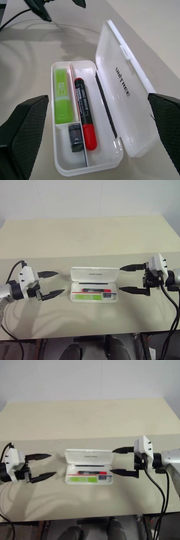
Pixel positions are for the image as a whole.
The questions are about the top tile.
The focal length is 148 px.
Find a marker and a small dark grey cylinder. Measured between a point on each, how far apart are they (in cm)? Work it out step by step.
Marker: pixel (84, 111), depth ≈ 21.4 cm
Small dark grey cylinder: pixel (75, 137), depth ≈ 18.7 cm
Difference across the image ≈ 3.2 cm
Depth difference = 21.4 - 18.7 = 2.7 cm
Straight-line distance = √(difference across the image² + depth difference²) = √(3.2² + 2.7²) = 4.2 cm
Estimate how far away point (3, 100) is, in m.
0.235
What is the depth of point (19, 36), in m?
0.362
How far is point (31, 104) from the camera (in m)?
0.076
